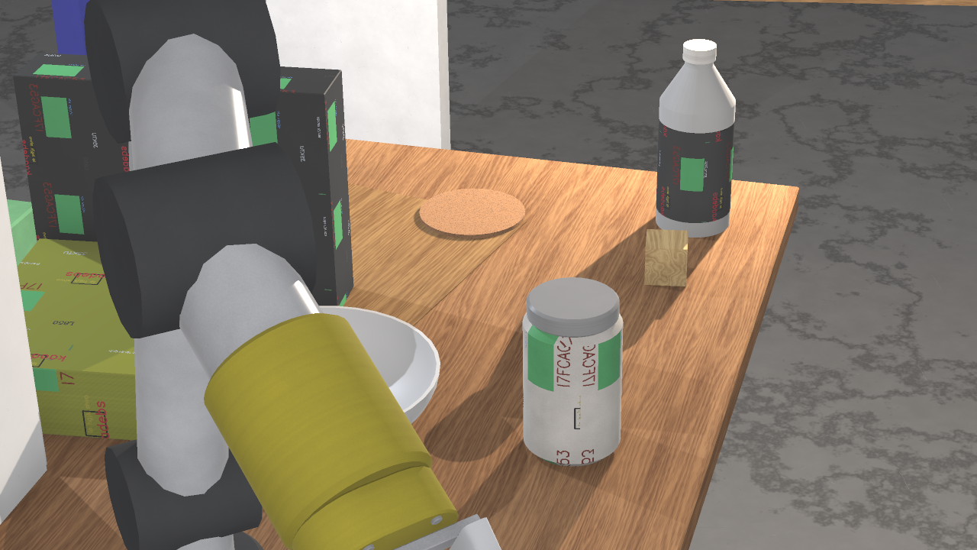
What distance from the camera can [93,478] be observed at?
1.37m

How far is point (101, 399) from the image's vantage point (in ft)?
4.59

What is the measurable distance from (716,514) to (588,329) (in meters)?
1.36

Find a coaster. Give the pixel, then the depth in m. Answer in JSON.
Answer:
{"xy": [472, 213], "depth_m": 1.746}

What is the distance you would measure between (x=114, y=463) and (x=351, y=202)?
25.68 inches

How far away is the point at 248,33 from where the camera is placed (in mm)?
933

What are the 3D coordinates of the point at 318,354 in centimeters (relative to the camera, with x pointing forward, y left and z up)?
(77.9, 7.2, -3.4)

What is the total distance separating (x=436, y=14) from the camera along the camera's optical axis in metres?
2.99

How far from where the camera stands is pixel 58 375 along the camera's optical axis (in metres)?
1.39

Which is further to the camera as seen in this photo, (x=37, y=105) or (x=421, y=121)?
(x=421, y=121)

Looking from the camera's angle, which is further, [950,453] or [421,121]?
[421,121]

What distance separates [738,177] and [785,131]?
255 mm

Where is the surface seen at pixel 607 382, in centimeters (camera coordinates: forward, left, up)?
(134.4, -8.7, -7.9)

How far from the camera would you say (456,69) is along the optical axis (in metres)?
4.15

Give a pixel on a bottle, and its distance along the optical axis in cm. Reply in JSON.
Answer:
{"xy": [695, 146], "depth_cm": 166.2}

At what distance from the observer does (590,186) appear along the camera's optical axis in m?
1.81

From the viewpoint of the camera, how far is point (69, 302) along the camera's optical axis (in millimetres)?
1486

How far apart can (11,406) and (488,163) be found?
676 millimetres

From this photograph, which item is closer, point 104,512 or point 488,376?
point 104,512
